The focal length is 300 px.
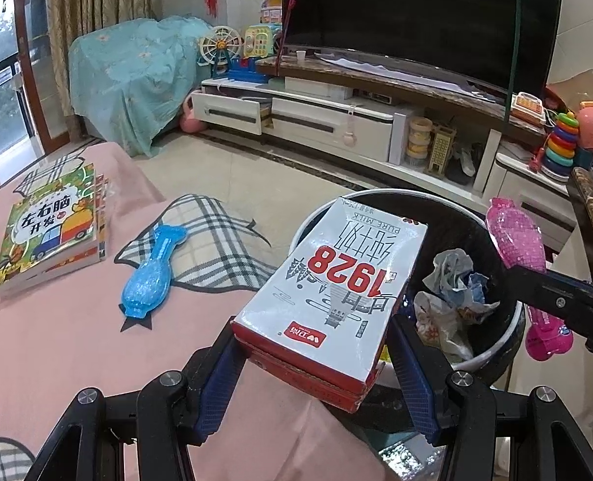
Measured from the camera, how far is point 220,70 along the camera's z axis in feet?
5.021

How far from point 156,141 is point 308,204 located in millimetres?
1140

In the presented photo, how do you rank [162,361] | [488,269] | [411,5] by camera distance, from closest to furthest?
[162,361] → [488,269] → [411,5]

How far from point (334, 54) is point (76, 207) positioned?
1.336m

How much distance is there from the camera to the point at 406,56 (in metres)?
1.012

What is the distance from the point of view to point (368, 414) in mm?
176

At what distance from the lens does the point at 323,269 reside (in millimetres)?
113

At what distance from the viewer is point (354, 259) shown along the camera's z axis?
0.116 m

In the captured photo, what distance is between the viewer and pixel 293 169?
53.02 inches

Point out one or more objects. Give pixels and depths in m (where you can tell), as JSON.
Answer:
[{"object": "boxy milk carton", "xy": [335, 300], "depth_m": 0.102}, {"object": "big dark TV", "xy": [421, 1], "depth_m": 0.816}, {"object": "table", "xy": [61, 363]}]

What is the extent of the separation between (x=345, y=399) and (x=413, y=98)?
1.107m

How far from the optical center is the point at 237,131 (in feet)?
5.019

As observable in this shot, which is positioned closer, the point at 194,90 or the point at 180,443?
the point at 180,443

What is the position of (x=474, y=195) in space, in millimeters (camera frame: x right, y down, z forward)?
(667, -171, 989)

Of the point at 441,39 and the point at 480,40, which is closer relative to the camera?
the point at 480,40

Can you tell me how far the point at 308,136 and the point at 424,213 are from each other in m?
1.087

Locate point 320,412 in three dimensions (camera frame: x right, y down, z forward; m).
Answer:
(0.014, 0.111, 0.173)

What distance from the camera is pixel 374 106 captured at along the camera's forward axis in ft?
3.597
